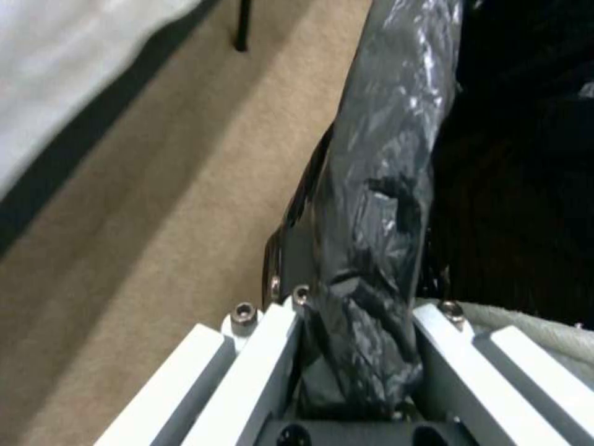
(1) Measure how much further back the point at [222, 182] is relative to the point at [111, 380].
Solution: ~12.8cm
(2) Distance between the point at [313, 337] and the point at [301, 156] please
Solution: ~52.8cm
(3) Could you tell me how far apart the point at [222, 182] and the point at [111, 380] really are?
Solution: ~27.2cm
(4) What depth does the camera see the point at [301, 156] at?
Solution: ~59.6cm
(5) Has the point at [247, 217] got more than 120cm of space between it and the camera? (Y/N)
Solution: N
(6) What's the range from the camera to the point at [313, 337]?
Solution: ~8.1cm
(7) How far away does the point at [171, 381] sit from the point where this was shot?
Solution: ~6.9cm
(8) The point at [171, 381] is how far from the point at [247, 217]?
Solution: ~46.1cm
